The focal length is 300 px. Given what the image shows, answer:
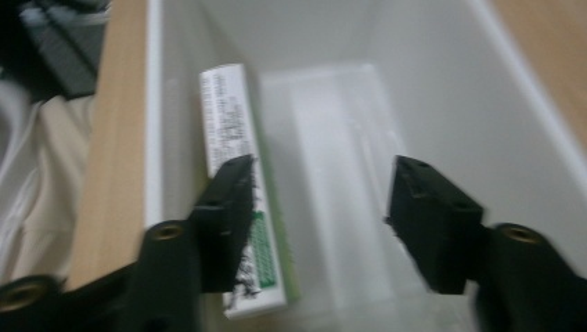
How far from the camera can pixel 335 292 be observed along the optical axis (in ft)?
0.72

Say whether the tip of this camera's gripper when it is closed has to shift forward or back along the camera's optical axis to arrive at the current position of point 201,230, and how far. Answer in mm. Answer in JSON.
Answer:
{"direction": "back", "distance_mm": 39}

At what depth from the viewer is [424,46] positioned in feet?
0.72

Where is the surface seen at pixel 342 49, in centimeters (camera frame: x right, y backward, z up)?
(4.7, -27.8, 10.9)

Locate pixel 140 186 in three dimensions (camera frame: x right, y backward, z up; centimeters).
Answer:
(-12.8, -25.2, -1.6)

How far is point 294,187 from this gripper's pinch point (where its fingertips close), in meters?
0.14

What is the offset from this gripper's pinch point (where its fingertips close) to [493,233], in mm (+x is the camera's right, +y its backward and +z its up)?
(38, 43, -7)

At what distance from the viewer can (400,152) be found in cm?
26.3

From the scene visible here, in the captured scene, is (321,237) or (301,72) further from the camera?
(301,72)

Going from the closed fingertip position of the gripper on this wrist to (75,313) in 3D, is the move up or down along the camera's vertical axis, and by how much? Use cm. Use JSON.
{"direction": "down", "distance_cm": 2.1}

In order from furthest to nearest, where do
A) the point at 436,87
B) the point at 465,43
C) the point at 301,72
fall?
1. the point at 301,72
2. the point at 436,87
3. the point at 465,43

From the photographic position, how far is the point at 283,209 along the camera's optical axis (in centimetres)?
24.5

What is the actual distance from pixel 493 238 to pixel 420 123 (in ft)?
0.62

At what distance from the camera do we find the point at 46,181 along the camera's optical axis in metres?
0.29

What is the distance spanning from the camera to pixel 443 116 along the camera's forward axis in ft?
0.70

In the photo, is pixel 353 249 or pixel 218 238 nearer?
pixel 218 238

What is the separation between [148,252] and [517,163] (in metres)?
0.18

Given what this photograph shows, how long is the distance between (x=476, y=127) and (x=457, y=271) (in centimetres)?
14.1

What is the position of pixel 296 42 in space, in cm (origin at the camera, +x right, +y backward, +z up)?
(0.4, -26.0, 10.8)

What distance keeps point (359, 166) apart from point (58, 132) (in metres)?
0.33

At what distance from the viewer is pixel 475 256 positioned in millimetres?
75

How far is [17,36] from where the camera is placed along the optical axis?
0.41 m

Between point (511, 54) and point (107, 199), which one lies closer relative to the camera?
point (511, 54)

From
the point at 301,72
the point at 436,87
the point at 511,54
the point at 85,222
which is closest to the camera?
the point at 511,54

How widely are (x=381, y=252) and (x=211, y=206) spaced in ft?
0.62

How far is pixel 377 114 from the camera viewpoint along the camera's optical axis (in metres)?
0.28

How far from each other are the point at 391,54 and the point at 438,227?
22.4 centimetres
